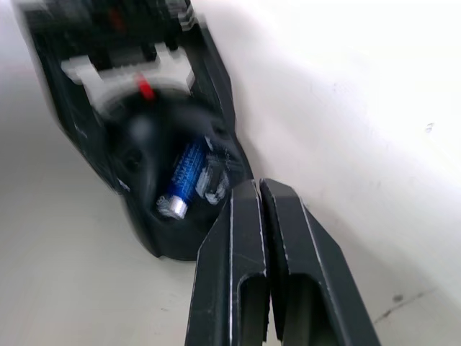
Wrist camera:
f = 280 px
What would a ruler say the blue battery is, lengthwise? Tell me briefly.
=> close to 1.5 inches
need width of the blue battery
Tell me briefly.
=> Just about 0.4 inches.
